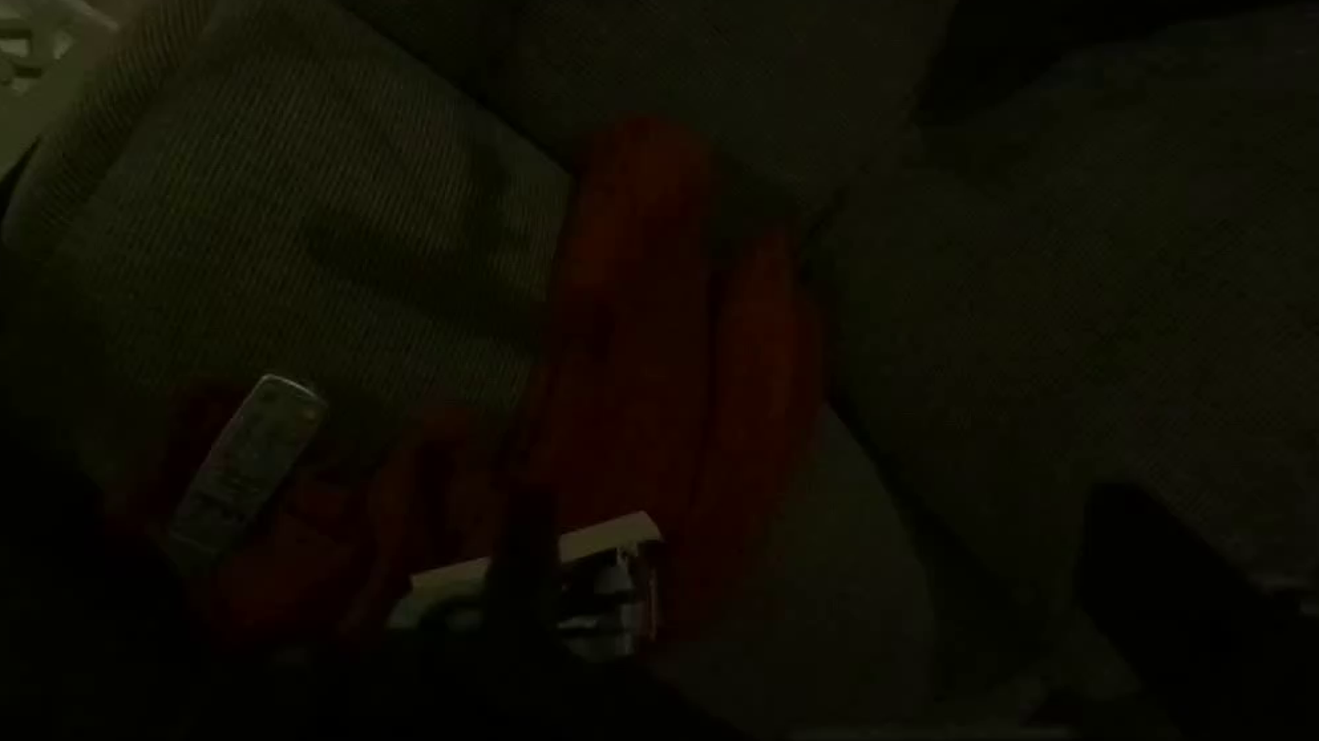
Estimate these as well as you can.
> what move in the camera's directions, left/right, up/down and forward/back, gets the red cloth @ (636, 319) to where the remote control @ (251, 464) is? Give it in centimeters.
24.3 centimetres to the left, 10.1 centimetres down and 10.8 centimetres back
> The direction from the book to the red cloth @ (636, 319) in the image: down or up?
up
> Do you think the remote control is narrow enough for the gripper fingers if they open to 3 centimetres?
no
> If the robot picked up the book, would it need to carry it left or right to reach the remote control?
left
